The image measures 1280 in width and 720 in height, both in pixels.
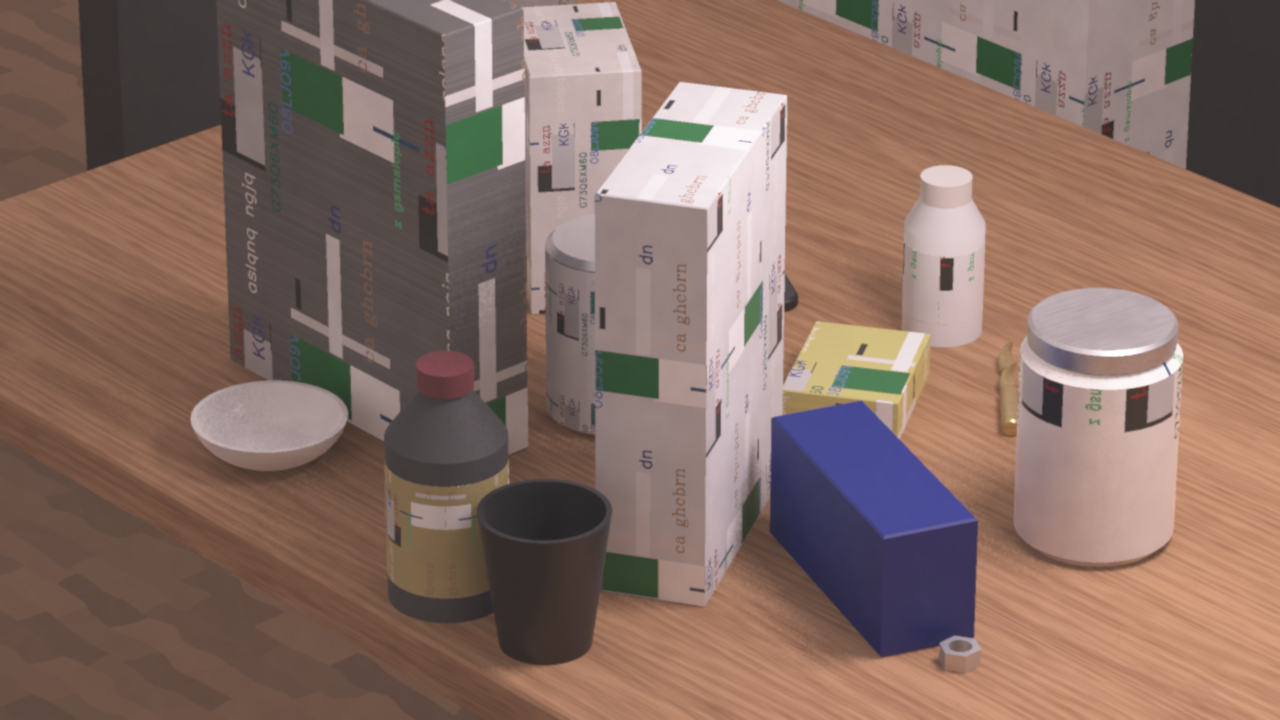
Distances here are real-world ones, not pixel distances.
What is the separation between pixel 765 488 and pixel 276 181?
33.0 centimetres

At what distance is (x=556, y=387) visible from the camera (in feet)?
9.440

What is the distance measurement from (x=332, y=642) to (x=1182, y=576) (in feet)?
4.481

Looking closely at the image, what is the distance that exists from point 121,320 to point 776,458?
1.535 feet

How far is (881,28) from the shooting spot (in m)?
3.939

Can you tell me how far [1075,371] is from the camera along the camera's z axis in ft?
8.840

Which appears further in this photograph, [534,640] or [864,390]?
[864,390]

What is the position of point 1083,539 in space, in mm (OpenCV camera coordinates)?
(237, 96, 2733)

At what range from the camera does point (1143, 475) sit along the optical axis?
2.721 metres

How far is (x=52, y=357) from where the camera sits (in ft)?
9.740

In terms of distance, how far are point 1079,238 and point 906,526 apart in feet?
1.713

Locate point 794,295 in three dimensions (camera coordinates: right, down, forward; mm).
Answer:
(91, -38, 3025)

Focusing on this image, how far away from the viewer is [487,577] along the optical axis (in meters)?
2.687

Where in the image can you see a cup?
(544, 566)

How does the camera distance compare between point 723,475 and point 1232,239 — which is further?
point 1232,239

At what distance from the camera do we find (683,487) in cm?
267.7

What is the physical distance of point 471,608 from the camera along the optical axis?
2.690m

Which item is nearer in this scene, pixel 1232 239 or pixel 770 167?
pixel 770 167

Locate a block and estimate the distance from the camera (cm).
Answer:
[873, 528], 263.6 cm
